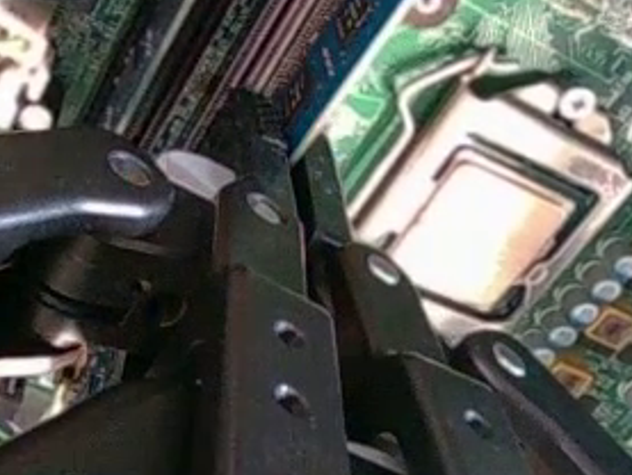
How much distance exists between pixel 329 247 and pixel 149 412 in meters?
0.056

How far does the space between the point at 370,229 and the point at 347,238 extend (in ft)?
0.180

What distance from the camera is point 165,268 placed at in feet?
0.371

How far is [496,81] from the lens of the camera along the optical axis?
0.602 ft

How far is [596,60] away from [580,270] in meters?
0.049

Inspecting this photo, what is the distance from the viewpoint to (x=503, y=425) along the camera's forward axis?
0.335 ft

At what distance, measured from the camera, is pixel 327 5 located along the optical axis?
16.6cm

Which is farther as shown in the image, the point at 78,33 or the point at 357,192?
the point at 357,192

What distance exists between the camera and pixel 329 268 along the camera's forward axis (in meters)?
0.132

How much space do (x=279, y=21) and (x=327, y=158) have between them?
0.092 feet

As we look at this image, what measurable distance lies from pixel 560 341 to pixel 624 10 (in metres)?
0.077

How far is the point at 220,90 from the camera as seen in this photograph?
172mm

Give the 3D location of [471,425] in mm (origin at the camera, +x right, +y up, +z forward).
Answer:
(16, -20, 100)

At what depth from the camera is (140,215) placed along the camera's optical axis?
110mm

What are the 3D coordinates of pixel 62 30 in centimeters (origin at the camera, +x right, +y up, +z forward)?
(-4.8, 3.9, 16.7)

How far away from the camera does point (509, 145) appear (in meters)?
0.188

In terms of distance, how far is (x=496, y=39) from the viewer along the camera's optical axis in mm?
180

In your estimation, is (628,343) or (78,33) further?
(628,343)

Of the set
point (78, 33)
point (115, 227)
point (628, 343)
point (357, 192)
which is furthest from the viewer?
point (628, 343)

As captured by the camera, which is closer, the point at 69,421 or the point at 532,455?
the point at 69,421

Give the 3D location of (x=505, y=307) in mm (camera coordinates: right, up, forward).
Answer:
(42, -16, 212)

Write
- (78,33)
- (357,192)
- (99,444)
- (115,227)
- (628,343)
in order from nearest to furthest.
(99,444) < (115,227) < (78,33) < (357,192) < (628,343)

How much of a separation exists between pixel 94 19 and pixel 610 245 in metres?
0.122
